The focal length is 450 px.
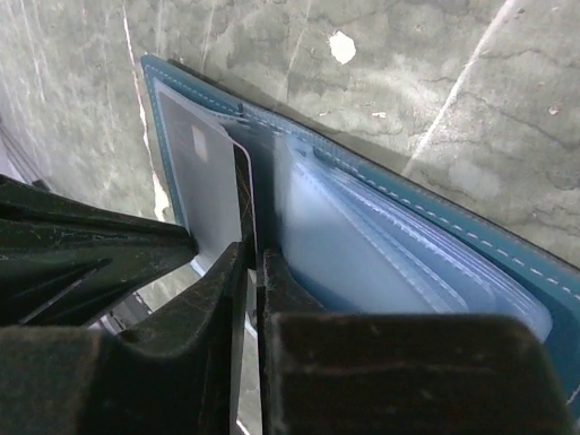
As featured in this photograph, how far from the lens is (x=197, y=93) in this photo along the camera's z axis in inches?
5.51

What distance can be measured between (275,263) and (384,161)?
0.139 feet

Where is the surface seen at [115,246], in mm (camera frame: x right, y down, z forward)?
(-66, 11, 165)

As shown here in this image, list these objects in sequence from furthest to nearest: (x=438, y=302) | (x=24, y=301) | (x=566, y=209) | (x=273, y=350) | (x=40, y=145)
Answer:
(x=40, y=145) → (x=24, y=301) → (x=438, y=302) → (x=566, y=209) → (x=273, y=350)

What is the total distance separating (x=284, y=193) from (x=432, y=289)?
47mm

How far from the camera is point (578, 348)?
0.08m

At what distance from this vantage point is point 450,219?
91mm

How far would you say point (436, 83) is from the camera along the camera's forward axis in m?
0.08

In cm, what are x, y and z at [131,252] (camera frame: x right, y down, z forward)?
(-6.2, 1.4, 17.1)

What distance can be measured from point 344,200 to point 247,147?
3.6 centimetres

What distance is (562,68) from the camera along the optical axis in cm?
6.7

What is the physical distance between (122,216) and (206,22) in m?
0.09

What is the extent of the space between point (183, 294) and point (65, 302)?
0.317 feet

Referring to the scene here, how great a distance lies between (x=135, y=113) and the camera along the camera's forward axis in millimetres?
203

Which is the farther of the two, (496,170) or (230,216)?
(230,216)

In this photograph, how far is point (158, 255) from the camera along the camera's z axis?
7.09 inches

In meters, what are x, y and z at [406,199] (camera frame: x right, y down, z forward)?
(0.025, -0.004, 0.097)

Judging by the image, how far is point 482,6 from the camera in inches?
2.83

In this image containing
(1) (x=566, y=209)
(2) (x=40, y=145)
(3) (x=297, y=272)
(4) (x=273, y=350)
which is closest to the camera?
(4) (x=273, y=350)

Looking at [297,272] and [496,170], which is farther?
[297,272]

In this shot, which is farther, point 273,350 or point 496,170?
point 496,170

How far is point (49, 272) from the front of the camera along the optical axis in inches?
6.30

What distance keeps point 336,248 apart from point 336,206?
13 mm
